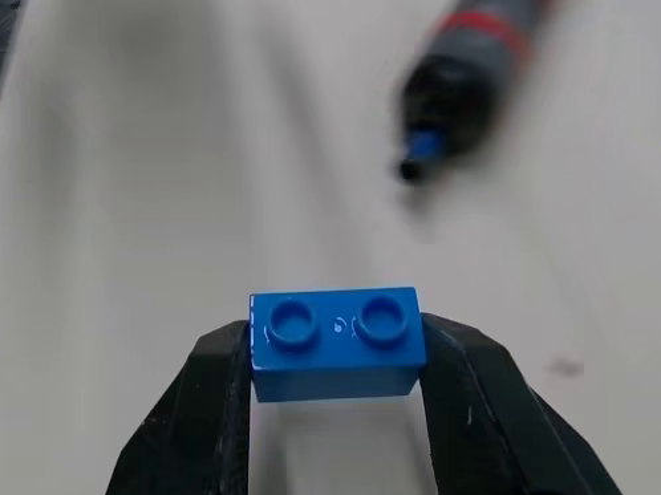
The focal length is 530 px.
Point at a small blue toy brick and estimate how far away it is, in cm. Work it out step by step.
Position in the image: (336, 343)
Edge pixels: (251, 348), (424, 340)
Apparent size = sqrt((424 - 251)**2 + (348 - 340)**2) = 173 px
Real size ~ 3.0 cm
Distance from the camera = focal length * real size / apparent size = 530 * 3.0 / 173 = 9.2 cm
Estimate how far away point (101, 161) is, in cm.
18.7
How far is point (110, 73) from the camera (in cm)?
21.2
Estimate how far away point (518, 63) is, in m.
0.18
